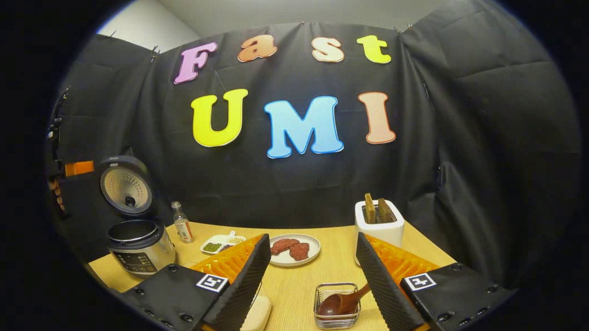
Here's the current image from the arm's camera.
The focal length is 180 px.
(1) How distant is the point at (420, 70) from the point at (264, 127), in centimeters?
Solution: Roughly 98.2 cm.
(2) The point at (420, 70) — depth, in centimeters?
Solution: It's about 72.5 cm away.
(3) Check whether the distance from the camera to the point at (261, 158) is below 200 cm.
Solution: yep
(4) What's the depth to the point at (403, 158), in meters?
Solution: That's 0.775 m.
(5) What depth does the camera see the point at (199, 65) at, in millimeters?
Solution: Somewhere near 777 mm.
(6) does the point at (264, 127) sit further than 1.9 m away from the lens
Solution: nope
